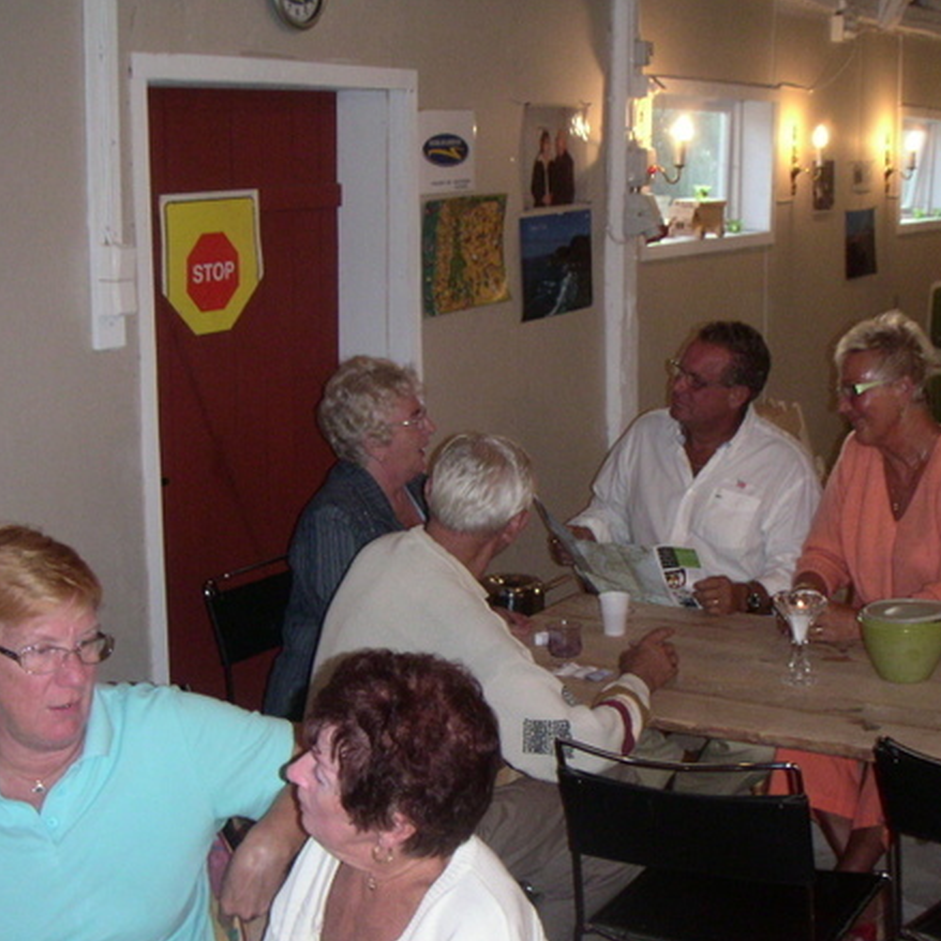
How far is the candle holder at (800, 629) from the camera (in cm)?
314.1
